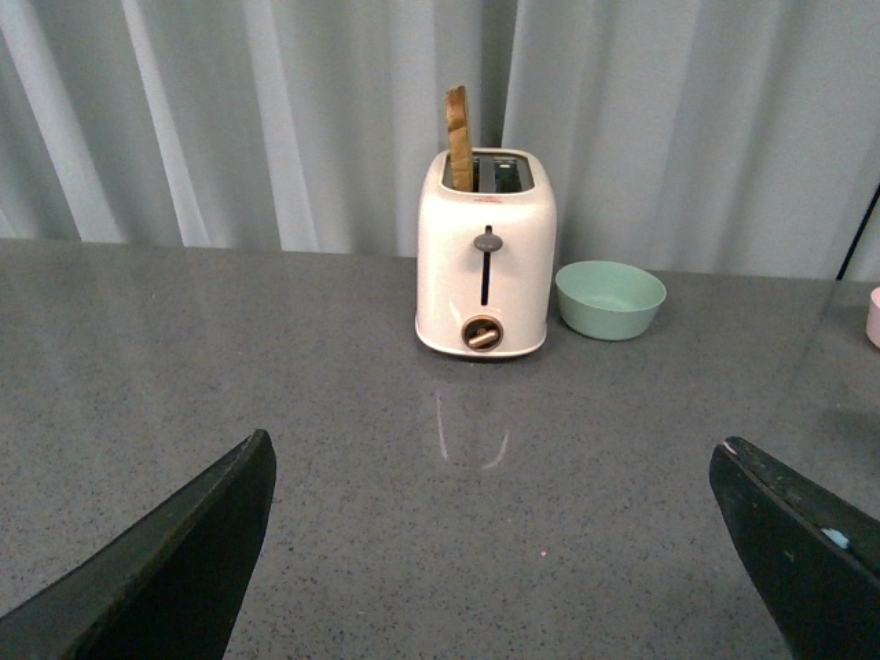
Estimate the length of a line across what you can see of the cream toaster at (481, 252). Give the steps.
True span ≈ 12.3 cm
Opposite edges: (418, 250), (553, 255)
Span in pixels = √((553 - 418)² + (255 - 250)²) = 135 px
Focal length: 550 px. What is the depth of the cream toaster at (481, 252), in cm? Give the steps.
Depth = focal length × true span / span in pixels = 550 × 12.3 / 135 = 50.1 cm
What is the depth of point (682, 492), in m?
0.414
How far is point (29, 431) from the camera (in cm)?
46.7
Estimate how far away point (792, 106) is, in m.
0.630
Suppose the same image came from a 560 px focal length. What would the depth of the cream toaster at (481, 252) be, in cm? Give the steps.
Depth = focal length × true span / span in pixels = 560 × 12.3 / 135 = 51.0 cm
